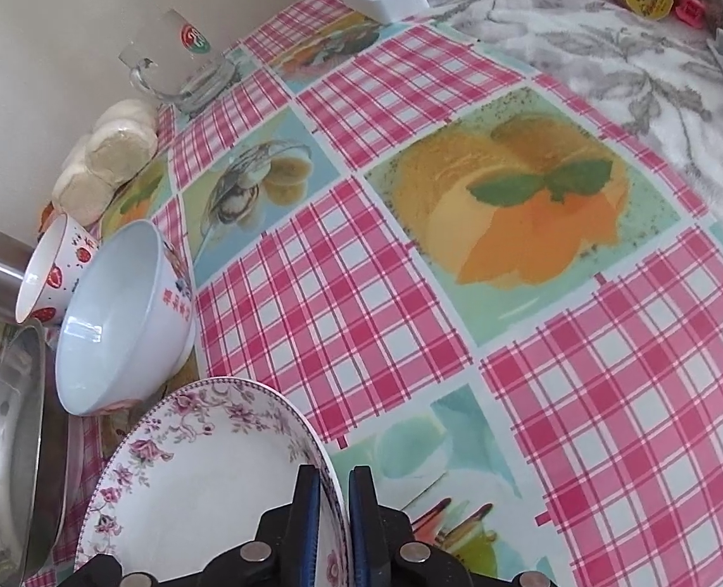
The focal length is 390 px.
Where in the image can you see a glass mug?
[182,67]

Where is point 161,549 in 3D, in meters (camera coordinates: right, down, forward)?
(-0.104, 0.129, 0.148)

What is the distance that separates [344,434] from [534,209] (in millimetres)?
126

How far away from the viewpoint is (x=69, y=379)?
18.1cm

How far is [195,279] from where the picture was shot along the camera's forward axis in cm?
23.7

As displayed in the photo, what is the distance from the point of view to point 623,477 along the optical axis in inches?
3.83

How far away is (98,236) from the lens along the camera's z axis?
13.90 inches

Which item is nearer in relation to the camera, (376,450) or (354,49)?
(376,450)

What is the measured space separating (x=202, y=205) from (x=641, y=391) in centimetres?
28.8

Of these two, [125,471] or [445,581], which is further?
[125,471]

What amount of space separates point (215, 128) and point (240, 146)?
0.057 metres

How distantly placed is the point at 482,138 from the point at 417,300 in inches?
3.82

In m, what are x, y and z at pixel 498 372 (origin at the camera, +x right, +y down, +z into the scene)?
(0.050, 0.027, 0.134)

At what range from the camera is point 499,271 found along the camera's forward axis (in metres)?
0.151

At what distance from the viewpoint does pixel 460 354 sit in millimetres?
143

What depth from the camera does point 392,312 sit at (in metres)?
0.162

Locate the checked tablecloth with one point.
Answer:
[606, 403]

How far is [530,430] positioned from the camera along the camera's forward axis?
0.119 meters

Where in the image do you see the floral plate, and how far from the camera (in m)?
[208, 485], 0.162 m

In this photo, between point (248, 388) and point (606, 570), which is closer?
point (606, 570)
